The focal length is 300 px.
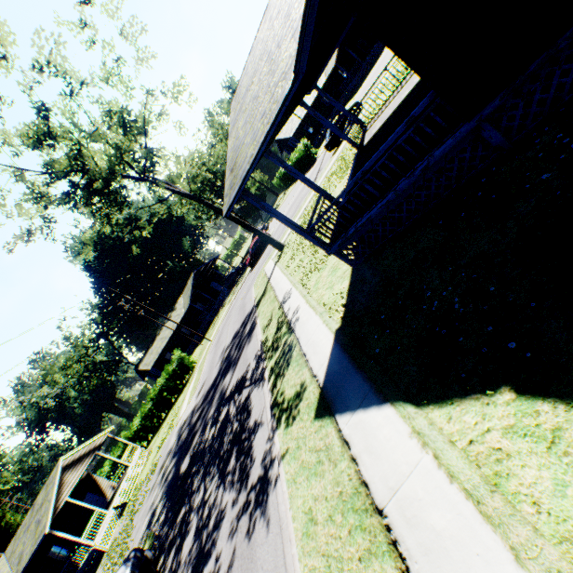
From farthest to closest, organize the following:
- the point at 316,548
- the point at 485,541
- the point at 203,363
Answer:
the point at 203,363
the point at 316,548
the point at 485,541

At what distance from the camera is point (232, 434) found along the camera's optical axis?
38.9 ft

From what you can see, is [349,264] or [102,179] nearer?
[349,264]

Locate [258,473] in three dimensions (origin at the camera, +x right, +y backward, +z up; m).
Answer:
(-0.79, -8.35, -5.24)

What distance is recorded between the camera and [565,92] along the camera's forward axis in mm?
5390

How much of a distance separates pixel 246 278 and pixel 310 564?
34.0 metres

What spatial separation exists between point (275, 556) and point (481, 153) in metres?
9.45

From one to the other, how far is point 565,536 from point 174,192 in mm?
24098

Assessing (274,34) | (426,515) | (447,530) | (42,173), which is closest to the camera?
(447,530)

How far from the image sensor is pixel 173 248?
6924cm

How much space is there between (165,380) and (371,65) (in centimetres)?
5124

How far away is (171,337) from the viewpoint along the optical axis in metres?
48.8

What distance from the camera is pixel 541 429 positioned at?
325 centimetres

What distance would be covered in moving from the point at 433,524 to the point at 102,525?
30369 millimetres

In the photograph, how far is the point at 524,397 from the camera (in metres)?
3.57

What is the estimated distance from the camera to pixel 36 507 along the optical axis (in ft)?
81.7

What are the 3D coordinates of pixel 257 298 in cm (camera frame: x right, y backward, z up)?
(-223, -2280, -90)

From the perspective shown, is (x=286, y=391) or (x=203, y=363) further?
(x=203, y=363)

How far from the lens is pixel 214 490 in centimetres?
1039

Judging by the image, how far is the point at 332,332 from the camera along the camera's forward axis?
28.4 feet

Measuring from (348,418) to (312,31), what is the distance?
7.30 meters

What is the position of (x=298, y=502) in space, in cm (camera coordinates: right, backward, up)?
(24, -601, -437)

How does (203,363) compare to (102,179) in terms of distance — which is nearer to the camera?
(102,179)
